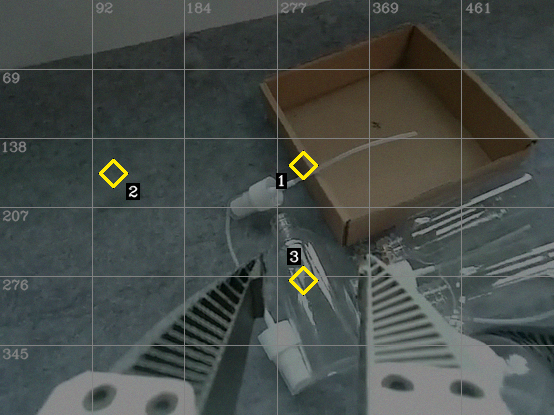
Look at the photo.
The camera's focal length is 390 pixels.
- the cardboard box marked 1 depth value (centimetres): 29
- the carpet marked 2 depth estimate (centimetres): 34
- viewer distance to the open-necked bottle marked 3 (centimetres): 28
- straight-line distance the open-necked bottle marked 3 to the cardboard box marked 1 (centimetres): 8
